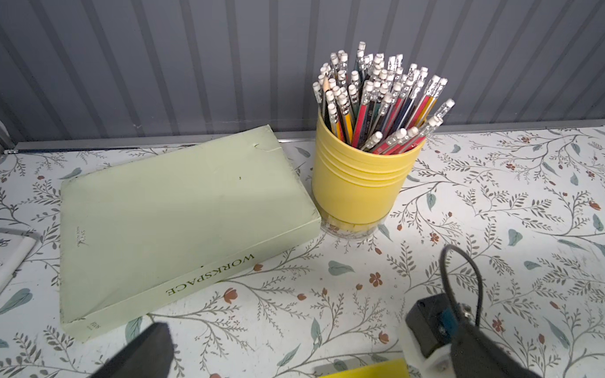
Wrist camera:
<question>Is the distance from the camera to the surface at (393,263) smaller than the distance from the camera to the surface at (334,124)?</question>
<answer>no</answer>
<question>Is the distance from the camera to the surface at (423,139) smaller than the distance from the camera to the surface at (24,226)?</question>
<answer>yes</answer>
<question>How far from the camera would you say the surface at (216,159) is?</question>
<answer>40.7 centimeters</answer>
